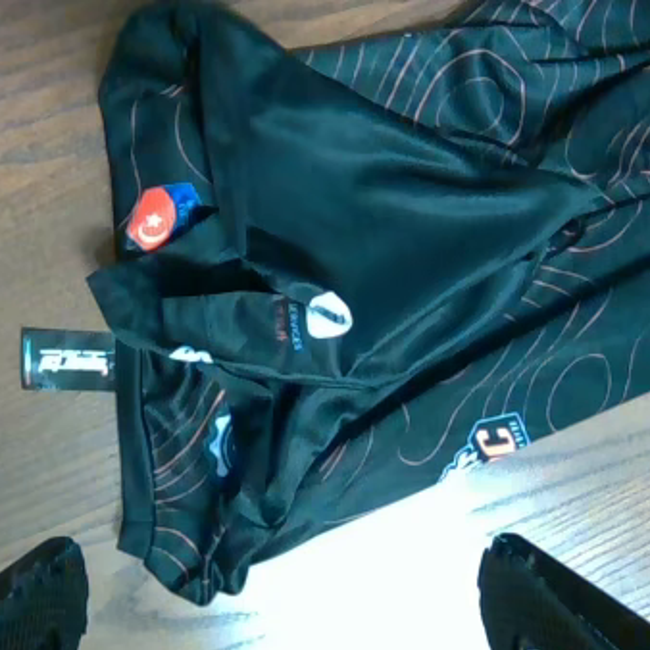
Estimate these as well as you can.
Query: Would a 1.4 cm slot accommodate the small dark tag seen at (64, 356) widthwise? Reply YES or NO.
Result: NO
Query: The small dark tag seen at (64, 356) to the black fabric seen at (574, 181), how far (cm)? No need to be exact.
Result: 26 cm
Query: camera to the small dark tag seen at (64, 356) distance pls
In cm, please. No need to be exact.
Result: 31 cm
